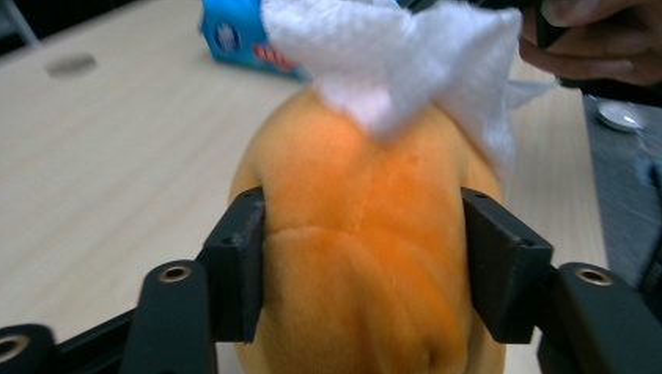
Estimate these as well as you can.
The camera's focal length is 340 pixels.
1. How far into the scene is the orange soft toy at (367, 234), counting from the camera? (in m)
0.081
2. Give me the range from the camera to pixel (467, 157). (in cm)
10.6
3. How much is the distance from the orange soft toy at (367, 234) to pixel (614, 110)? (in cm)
175.5
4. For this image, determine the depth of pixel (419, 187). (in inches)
3.4
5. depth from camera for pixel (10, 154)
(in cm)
27.2
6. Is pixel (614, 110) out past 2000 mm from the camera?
No
